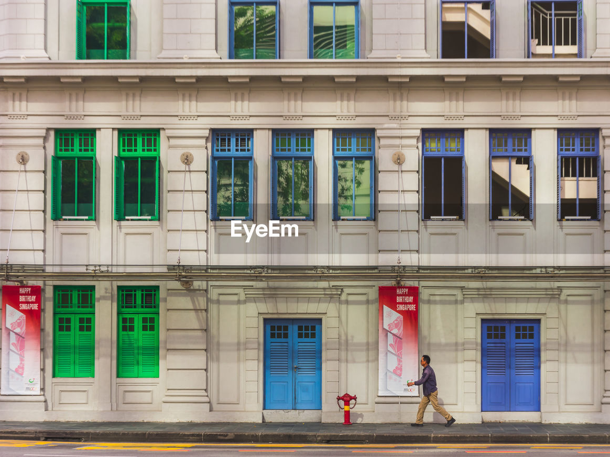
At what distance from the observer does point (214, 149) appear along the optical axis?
19961mm

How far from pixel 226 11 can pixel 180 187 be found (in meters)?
5.24

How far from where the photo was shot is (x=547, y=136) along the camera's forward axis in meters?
19.5

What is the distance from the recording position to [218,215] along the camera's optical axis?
1988cm

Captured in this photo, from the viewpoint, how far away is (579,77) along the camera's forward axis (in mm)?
19066

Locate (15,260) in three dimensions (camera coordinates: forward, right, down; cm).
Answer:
(1982, -818, 90)

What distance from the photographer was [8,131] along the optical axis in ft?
65.6

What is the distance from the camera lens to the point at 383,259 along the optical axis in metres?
19.3

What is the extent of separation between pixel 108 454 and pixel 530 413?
436 inches

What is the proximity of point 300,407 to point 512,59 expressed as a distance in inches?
442

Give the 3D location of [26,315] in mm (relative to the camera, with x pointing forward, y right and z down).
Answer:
(19708, -7810, 2459)

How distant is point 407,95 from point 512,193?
4047 millimetres

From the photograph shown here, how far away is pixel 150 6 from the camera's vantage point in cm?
2018

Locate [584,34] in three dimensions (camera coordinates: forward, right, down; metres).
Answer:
(19.61, 7.91, -5.48)

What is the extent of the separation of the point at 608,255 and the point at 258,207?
9.81 meters

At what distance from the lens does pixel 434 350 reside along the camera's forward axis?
19.3m

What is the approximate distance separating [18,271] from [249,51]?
29.7ft

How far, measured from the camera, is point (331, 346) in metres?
19.4
